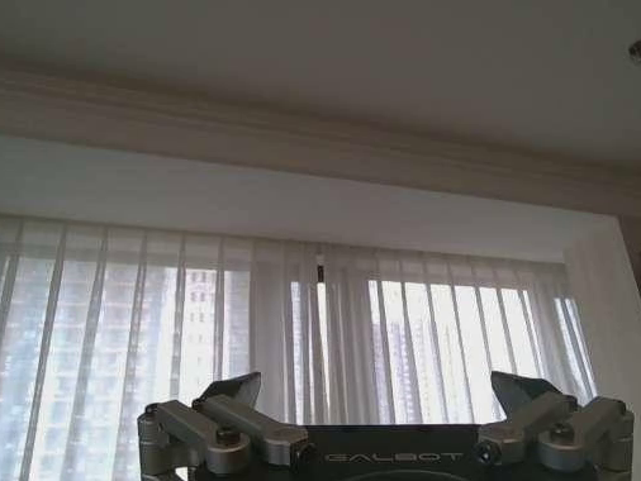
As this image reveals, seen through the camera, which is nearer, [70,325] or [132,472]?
[132,472]

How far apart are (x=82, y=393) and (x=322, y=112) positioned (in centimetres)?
162.0

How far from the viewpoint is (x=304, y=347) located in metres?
2.640

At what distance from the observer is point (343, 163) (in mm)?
2101

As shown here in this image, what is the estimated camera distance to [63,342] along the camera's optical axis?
2320mm

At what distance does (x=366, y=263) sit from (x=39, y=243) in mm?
1706

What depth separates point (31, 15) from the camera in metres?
1.625

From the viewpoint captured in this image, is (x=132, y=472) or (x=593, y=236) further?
(x=593, y=236)

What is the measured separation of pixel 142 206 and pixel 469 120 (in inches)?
58.97

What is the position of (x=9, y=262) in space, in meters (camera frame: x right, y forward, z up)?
(-1.447, 2.409, -0.106)

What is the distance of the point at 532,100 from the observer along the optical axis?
202.1 cm

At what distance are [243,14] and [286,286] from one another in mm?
1486

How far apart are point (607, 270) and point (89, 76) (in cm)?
248.7

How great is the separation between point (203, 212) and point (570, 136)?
5.701 feet

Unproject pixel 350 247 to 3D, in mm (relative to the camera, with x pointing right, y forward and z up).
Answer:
(183, 2996, -43)

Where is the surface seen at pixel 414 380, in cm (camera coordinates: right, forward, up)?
(53.2, 274.2, -78.6)

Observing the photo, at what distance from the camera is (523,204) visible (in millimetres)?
2316

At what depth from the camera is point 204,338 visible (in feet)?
8.216

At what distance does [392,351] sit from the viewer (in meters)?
2.786

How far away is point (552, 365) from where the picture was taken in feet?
10.026

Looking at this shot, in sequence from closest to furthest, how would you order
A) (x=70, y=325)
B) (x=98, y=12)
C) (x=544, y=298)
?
(x=98, y=12), (x=70, y=325), (x=544, y=298)

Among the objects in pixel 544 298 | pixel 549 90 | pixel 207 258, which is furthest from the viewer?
pixel 544 298

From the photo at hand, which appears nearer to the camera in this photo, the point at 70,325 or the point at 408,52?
the point at 408,52
